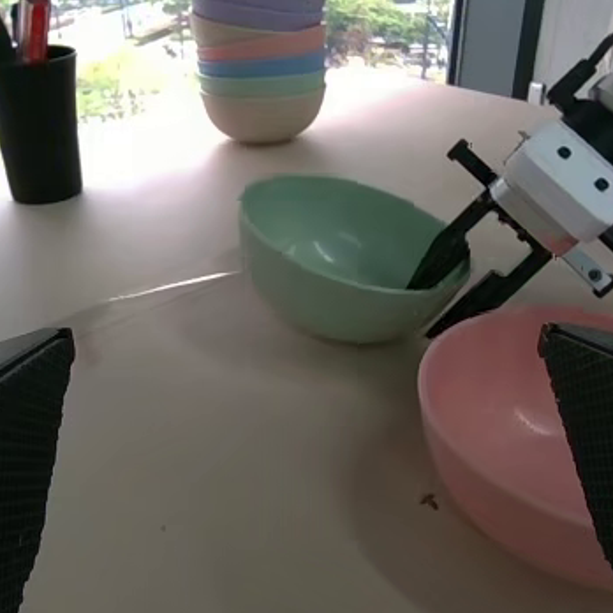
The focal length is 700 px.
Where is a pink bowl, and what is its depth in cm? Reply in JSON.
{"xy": [481, 474], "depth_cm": 22.1}
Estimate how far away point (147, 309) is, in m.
0.42
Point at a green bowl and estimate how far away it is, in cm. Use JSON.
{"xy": [333, 245], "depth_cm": 42.8}
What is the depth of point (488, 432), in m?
0.31
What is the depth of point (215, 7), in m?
0.62
